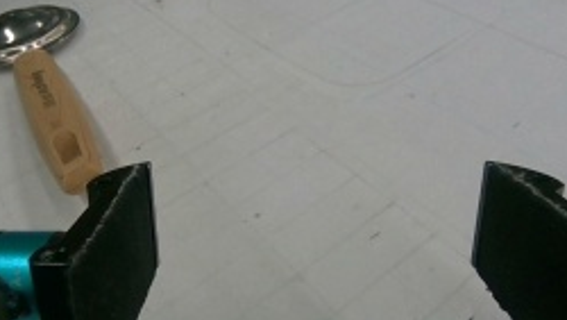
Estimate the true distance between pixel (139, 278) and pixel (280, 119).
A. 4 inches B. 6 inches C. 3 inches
B
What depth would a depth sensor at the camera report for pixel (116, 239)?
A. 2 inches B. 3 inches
B
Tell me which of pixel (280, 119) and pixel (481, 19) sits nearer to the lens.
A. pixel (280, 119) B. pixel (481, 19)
A
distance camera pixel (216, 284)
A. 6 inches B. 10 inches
A
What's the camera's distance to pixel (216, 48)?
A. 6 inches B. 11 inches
B
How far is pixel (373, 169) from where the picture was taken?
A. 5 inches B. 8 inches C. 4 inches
B
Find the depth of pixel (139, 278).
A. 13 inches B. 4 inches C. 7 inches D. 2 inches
B
